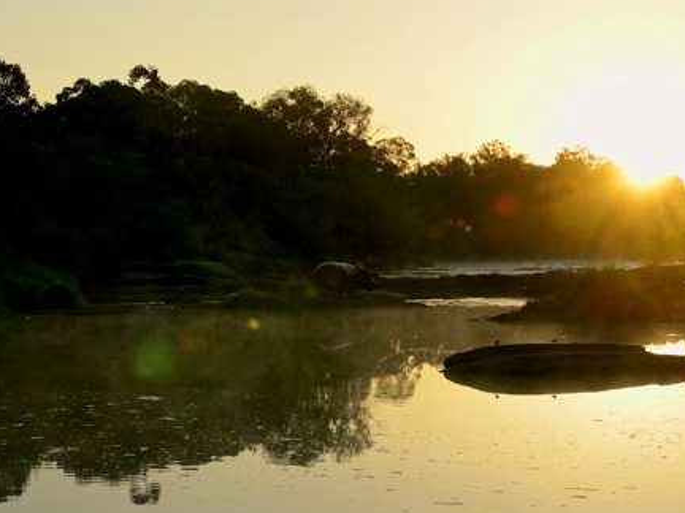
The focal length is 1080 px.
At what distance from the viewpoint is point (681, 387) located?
19735mm

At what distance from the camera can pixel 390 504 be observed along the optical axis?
37.5ft

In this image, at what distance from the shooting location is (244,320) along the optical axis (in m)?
37.2

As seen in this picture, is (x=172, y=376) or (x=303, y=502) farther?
(x=172, y=376)

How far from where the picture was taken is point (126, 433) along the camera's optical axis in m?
15.9

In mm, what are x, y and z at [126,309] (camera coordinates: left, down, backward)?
(8258, 2032, -41739)

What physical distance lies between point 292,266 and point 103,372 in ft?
173

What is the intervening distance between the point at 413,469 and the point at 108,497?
3.61 metres

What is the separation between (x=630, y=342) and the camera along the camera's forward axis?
90.6 feet

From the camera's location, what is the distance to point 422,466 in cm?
1331

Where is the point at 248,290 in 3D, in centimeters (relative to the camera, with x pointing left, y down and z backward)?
(387, 140, -4461)

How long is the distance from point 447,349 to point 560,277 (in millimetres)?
12789

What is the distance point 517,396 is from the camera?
19089 millimetres

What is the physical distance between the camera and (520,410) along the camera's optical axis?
1752 cm

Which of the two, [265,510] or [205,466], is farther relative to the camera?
[205,466]

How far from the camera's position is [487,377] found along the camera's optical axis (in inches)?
837

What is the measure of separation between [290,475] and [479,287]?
42.2 meters

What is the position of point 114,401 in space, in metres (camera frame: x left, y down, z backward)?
(3.97, 2.53, -19.07)

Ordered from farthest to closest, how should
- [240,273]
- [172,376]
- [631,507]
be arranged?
[240,273]
[172,376]
[631,507]

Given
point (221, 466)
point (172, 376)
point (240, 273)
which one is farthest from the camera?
point (240, 273)

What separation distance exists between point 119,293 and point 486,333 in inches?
897

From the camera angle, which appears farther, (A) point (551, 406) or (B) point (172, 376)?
(B) point (172, 376)

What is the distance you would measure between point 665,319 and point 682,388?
15509 millimetres
